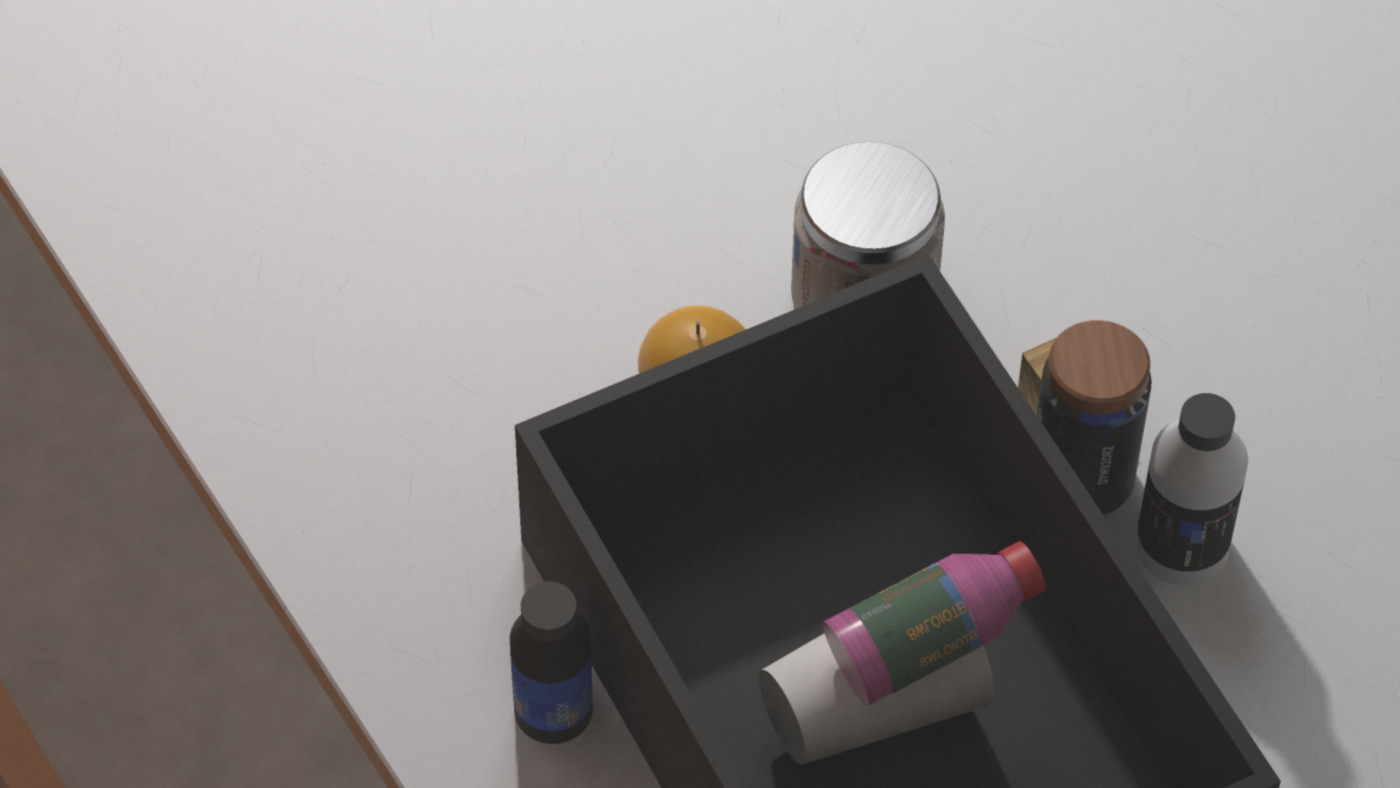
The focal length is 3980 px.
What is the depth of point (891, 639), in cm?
210.8
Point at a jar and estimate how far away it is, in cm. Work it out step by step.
Location: (1098, 406)
Endpoints: (1079, 479), (1107, 321)
Span in pixels = sqrt((1107 - 1079)^2 + (479 - 321)^2) = 160 px
Real span ≈ 9.4 cm
Distance from the camera = focal length * real span / span in pixels = 3980 * 9.4 / 160 = 233.8 cm
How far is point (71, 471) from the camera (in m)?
3.078
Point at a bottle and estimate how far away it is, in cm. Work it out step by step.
Location: (1192, 493)
Endpoints: (1146, 479), (1240, 498)
Span in pixels = sqrt((1240 - 1146)^2 + (498 - 479)^2) = 96 px
Real span ≈ 5.2 cm
Distance from the camera = focal length * real span / span in pixels = 3980 * 5.2 / 96 = 215.6 cm
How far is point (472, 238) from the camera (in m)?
2.410
